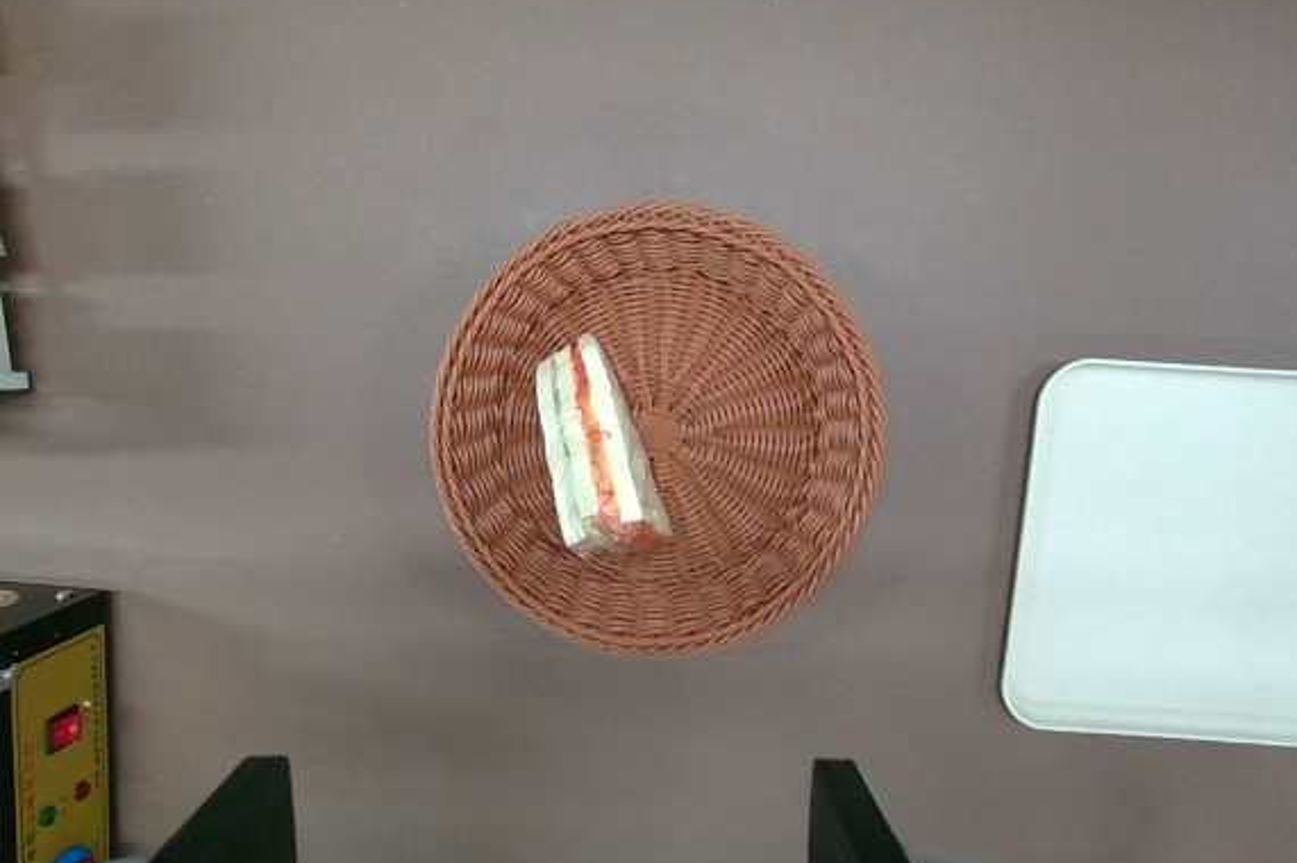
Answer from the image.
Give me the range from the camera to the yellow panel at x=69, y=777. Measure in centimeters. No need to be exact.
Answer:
Estimated at 62 cm.
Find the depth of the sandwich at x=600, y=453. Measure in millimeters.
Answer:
About 526 mm from the camera.
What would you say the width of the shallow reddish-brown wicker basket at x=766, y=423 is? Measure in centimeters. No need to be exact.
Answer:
It's about 29 cm across.
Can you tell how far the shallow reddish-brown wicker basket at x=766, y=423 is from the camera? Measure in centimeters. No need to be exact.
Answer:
The camera is 60 cm from the shallow reddish-brown wicker basket at x=766, y=423.
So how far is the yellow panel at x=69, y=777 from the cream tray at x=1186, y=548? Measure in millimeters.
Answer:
That's roughly 807 mm.
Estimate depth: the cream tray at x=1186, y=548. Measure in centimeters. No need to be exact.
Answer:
Estimated at 62 cm.
